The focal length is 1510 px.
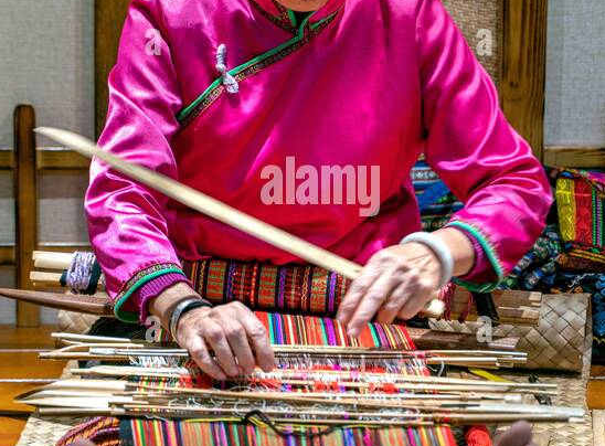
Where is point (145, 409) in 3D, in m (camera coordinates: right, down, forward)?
(-0.27, 0.32, 2.57)

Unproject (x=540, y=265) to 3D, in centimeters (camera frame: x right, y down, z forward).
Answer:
(70, 12, 442)

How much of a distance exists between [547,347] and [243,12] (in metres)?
1.31

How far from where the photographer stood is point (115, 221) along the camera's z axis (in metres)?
3.01

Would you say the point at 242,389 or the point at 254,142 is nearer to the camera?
the point at 242,389

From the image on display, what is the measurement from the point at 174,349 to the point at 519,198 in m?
0.81

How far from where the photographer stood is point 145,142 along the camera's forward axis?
3.15 m

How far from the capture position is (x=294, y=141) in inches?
129

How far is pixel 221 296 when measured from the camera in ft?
10.8

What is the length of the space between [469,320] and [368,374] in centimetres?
124

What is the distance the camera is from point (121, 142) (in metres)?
3.13

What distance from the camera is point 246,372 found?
270cm

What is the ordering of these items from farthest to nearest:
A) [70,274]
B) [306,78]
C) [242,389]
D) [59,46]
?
[59,46]
[70,274]
[306,78]
[242,389]

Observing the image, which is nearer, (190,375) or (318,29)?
(190,375)

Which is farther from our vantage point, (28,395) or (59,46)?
(59,46)

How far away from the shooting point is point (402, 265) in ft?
9.28

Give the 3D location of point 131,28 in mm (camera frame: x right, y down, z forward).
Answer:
(-367, -420, 3273)

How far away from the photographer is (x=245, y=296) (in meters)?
3.28

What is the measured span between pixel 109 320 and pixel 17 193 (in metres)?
1.54

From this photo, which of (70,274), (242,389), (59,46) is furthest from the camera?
(59,46)

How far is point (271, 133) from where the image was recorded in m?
3.28

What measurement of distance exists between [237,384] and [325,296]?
61cm

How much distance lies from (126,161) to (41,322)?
206 centimetres
